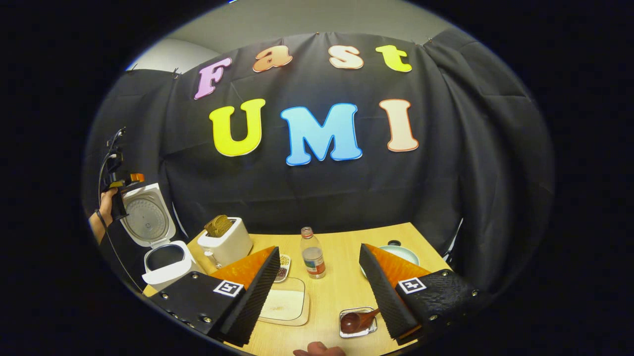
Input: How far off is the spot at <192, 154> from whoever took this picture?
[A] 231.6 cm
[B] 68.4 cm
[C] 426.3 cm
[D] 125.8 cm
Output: [B]
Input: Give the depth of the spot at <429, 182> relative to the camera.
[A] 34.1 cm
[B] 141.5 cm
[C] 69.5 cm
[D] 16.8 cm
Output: [C]
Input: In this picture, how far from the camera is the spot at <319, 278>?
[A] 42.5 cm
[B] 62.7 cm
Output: [A]
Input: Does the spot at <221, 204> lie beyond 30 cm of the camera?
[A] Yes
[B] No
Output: [A]
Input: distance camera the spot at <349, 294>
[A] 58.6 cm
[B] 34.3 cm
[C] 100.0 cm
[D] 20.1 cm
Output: [B]
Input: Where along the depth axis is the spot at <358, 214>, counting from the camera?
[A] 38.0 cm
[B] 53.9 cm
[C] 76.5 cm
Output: [C]
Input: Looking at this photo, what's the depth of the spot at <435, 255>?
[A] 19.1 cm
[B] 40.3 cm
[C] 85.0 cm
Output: [B]
